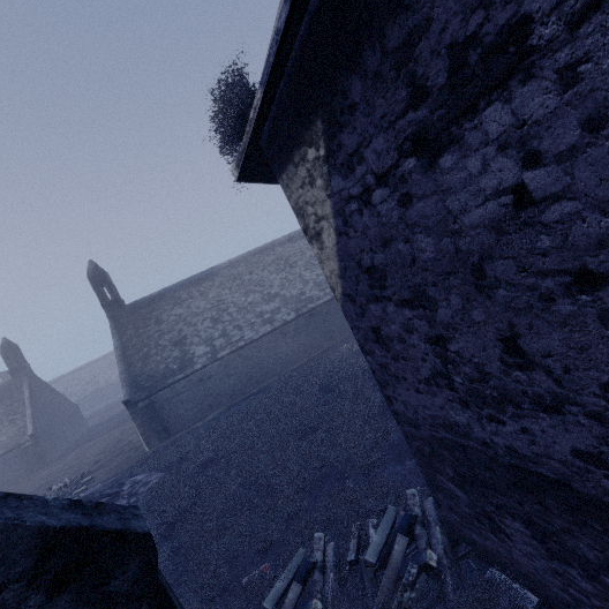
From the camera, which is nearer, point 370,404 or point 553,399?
point 553,399

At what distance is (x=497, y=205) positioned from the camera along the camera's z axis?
258 cm

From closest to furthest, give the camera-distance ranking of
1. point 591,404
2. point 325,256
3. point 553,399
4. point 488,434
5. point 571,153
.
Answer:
point 571,153 < point 591,404 < point 553,399 < point 488,434 < point 325,256

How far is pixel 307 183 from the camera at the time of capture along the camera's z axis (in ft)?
16.5

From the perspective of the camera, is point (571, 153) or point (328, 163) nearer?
point (571, 153)

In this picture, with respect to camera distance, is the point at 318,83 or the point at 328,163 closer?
the point at 318,83

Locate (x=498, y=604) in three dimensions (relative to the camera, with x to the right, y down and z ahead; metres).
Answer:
(2.52, 3.88, 4.85)

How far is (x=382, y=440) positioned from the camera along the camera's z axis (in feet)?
34.2

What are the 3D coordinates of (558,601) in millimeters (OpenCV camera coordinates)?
(3011, 3506, 4419)

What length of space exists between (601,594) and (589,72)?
15.4 ft

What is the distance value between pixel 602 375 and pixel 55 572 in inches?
143

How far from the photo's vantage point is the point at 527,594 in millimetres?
4828

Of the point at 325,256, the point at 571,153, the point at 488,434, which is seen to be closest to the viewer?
the point at 571,153

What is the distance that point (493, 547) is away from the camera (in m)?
5.21

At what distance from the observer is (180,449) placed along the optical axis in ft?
57.8

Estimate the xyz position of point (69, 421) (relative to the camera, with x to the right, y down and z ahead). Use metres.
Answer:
(-26.80, 13.30, 43.25)

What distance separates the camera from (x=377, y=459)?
954cm

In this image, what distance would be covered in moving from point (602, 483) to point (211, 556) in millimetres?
8455

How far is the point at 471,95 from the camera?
2364 mm

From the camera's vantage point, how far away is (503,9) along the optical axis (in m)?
1.97

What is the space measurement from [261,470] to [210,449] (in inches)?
211

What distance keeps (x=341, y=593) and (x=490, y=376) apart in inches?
188

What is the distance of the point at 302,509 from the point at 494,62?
31.5 feet
